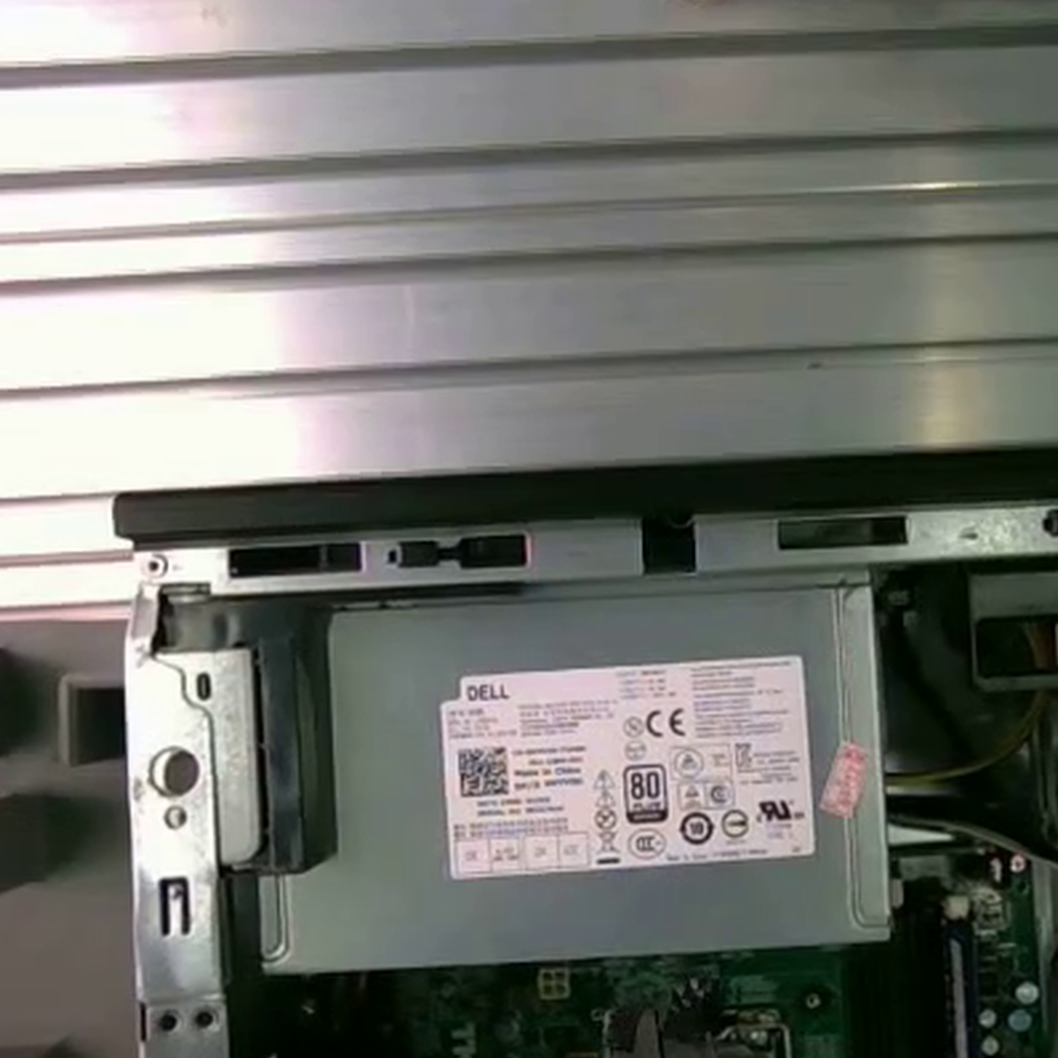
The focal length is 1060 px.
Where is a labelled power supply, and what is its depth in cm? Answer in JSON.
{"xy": [571, 760], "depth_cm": 22.3}
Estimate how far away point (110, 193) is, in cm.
38.2
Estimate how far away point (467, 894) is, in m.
0.222
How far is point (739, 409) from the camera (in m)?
0.386
